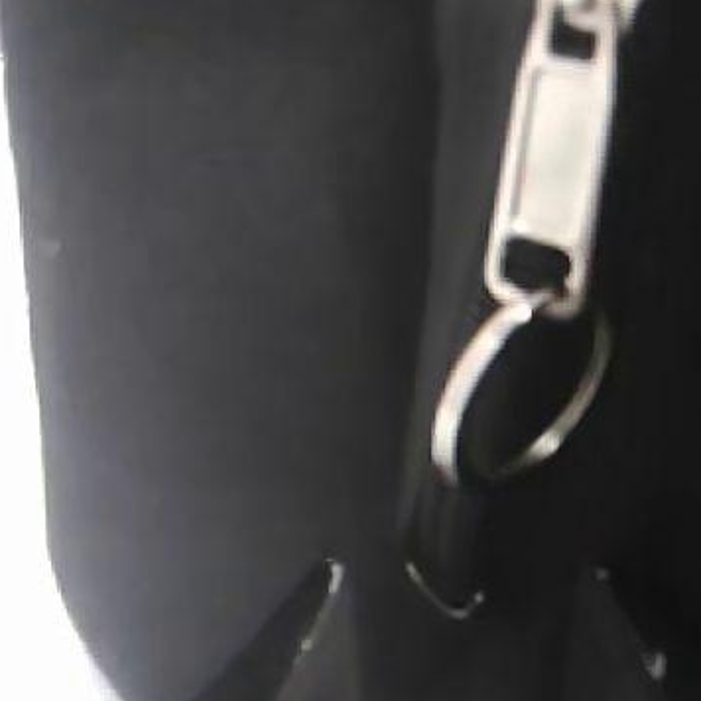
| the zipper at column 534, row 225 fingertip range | 54 millimeters |
